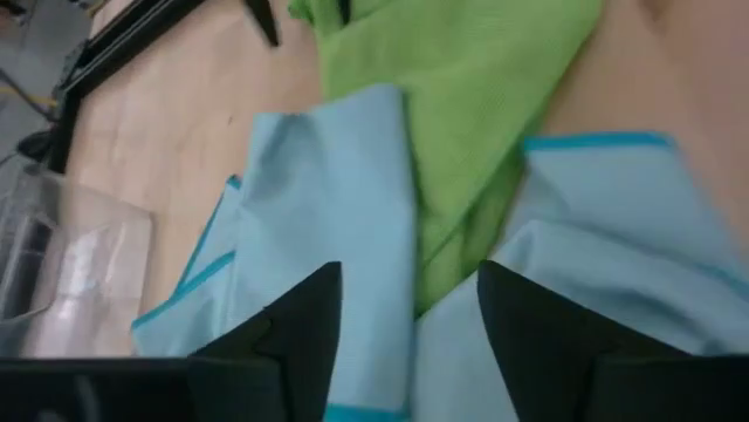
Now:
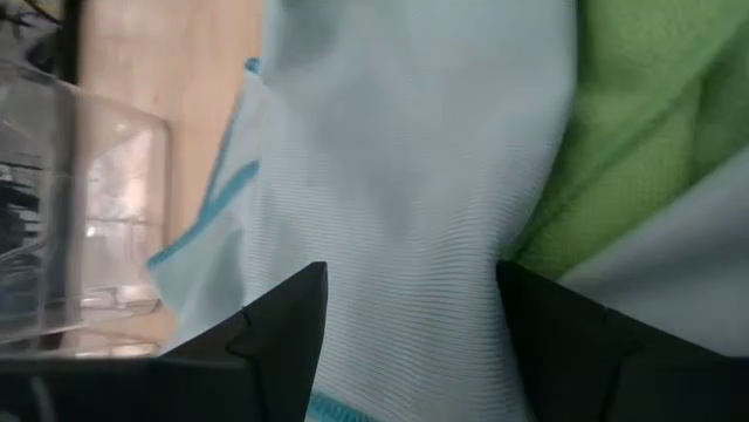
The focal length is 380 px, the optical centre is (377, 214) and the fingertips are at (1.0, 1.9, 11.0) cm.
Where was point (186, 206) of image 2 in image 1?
[163, 284]
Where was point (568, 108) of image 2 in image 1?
[414, 222]
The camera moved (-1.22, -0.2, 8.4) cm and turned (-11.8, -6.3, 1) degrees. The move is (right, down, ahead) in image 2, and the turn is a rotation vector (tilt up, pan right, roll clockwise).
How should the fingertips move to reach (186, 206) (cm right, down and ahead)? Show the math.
Same point in image 1: (163, 284)
Lens distortion: small
Corrected for the turn = (163, 284) rotated by (11.8, 6.3, -1) degrees = (219, 206)
Shift in x = 219 - 186 = 33 px
Pixels from centre = 219 - 377 = -158 px
Depth = (focal length × move right - pixels from centre × move ahead) / shift = (380 × (-1.22) - (-158) × 8.4) / 33 = (-463.6 - (-1327.2)) / 33 = 863.6 / 33 = 26.2 cm
Right of the camera = (x - centre x) × depth / focal length = (186 - 377) × 26.2 / 380 = -13.2 cm
Down from the camera = (y - centre y) × depth / focal length = (206 - 214) × 26.2 / 380 = -0.6 cm
From the fingertips = (right, down, depth) - fingertips = (-13.2, -0.6, 26.2) - (1.0, 1.9, 11.0) = (-14.2, -2.5, 15.2) cm
If I closed now, would that point be between the fingertips? no
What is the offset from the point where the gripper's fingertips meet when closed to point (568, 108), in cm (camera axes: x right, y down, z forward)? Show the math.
Same point in image 1: (414, 222)
Lens distortion: small
Corrected for the turn = (414, 222) rotated by (11.8, 6.3, -1) degrees = (457, 141)
Shift in x = 457 - 568 = -111 px
Pixels from centre = 457 - 377 = 80 px
Depth = (focal length × move right - pixels from centre × move ahead) / shift = (380 × (-1.22) - 80 × 8.4) / (-111) = (-463.6 - 672) / (-111) = -1135.6 / (-111) = 10.2 cm
Right of the camera = (x - centre x) × depth / focal length = (568 - 377) × 10.2 / 380 = 5.1 cm
Down from the camera = (y - centre y) × depth / focal length = (108 - 214) × 10.2 / 380 = -2.8 cm
From the fingertips = (right, down, depth) - fingertips = (5.1, -2.8, 10.2) - (1.0, 1.9, 11.0) = (4.1, -4.7, -0.8) cm
If I closed now, would that point be between the fingertips? no
